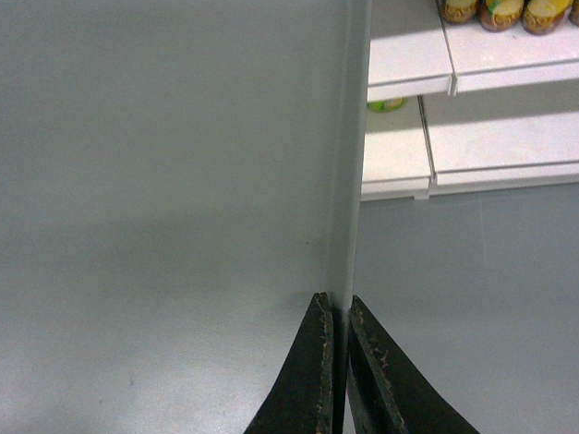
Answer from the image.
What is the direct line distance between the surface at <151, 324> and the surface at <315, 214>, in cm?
6.0 cm

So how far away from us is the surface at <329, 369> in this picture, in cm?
7.1 cm

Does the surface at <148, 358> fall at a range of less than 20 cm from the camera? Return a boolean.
True

